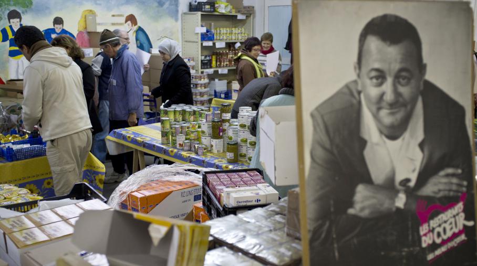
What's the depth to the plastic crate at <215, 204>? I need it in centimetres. about 376.4 cm
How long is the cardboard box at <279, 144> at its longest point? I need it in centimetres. about 37.2 cm
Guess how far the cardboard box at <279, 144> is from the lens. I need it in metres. about 3.279 m
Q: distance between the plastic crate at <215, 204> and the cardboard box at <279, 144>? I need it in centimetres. about 66.5 cm
